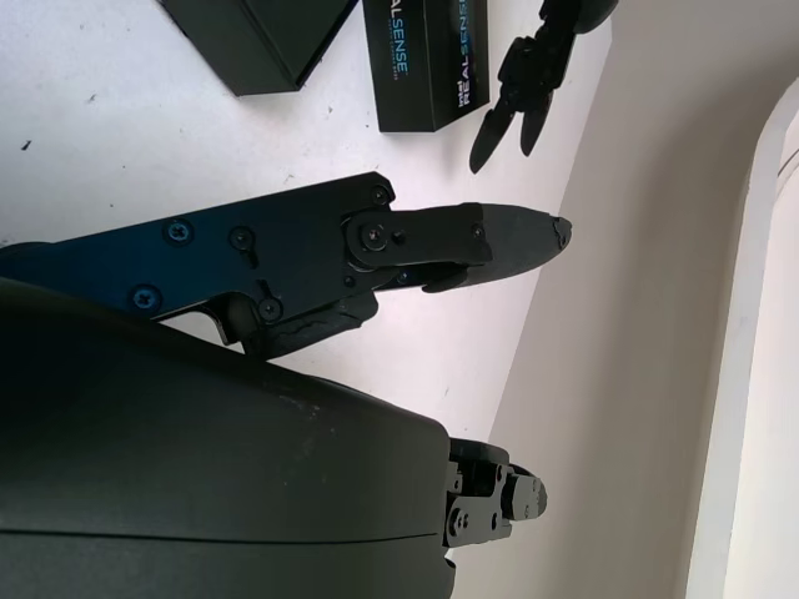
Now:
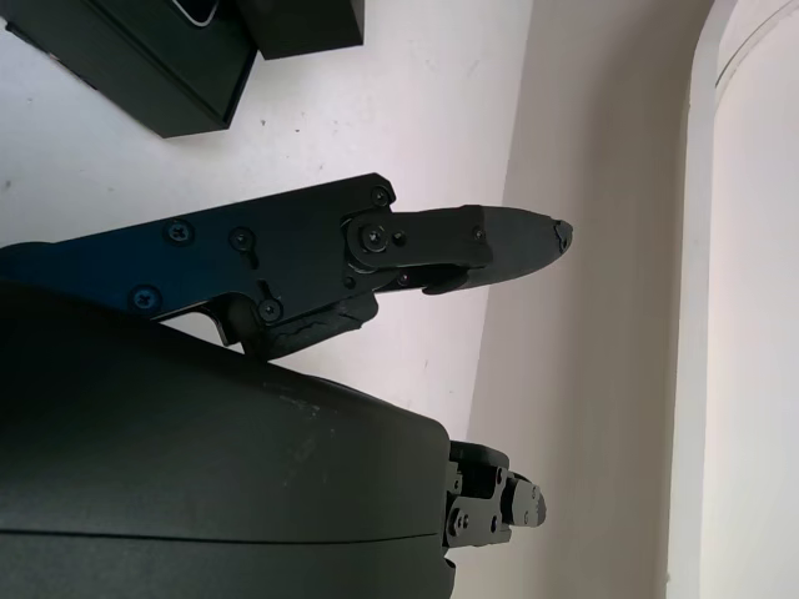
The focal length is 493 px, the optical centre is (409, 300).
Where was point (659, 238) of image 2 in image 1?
[701, 314]
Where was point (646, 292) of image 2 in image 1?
[679, 365]
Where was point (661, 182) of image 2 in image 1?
[709, 259]
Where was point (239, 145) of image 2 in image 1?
[304, 124]
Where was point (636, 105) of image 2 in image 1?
[693, 181]
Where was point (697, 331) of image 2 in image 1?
[730, 411]
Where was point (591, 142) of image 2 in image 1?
[642, 210]
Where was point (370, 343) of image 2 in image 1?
[389, 355]
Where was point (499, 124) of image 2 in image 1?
[554, 177]
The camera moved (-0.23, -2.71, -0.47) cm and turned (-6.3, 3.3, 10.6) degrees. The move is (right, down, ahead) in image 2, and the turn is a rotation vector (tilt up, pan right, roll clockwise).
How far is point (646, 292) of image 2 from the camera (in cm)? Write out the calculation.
Match in image 1: (679, 365)
Lens distortion: small
Corrected for the turn = (679, 365) rotated by (6.3, -3.3, -10.6) degrees = (645, 263)
Shift in y = 263 - 292 = -29 px
Pixels from centre = 263 - 300 = -37 px
Depth = (focal length × move down - pixels from centre × move ahead) / shift = (493 × (-2.71) - (-37) × (-0.47)) / (-29) = (-1336.03 - 17.39) / (-29) = -1353.42 / (-29) = 46.7 cm
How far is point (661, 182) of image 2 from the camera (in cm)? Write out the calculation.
Match in image 1: (709, 259)
Lens distortion: small
Corrected for the turn = (709, 259) rotated by (6.3, -3.3, -10.6) degrees = (660, 154)
Shift in y = 154 - 182 = -28 px
Pixels from centre = 154 - 300 = -146 px
Depth = (focal length × move down - pixels from centre × move ahead) / shift = (493 × (-2.71) - (-146) × (-0.47)) / (-28) = (-1336.03 - 68.62) / (-28) = -1404.65 / (-28) = 50.2 cm
